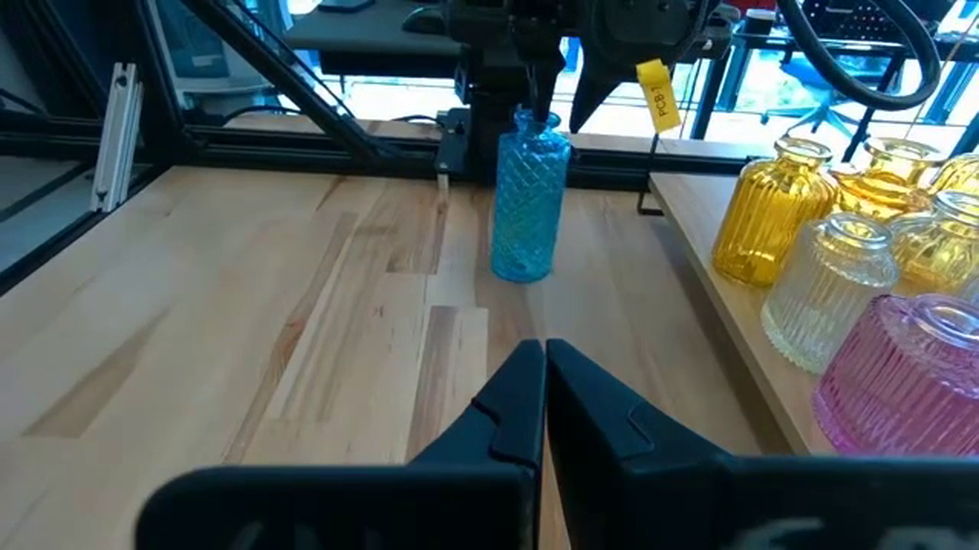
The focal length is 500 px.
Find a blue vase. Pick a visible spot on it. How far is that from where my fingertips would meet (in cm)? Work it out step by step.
Where the fingertips would meet: pixel (546, 359), depth ≈ 10.9 cm
Blue vase: pixel (536, 147), depth ≈ 35.5 cm
Ahead = object depth − fingertip depth = 35.5 − 10.9 = 24.6 cm
Right of the fingertips ≈ 1.7 cm
Down from the fingertips ≈ -11.0 cm
Total distance = √(ahead² + right² + down²) = √(24.6² + 1.7² + (-11.0)²) = 27.0 cm
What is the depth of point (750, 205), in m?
0.34
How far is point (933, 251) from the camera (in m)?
0.27
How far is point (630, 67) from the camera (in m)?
0.26
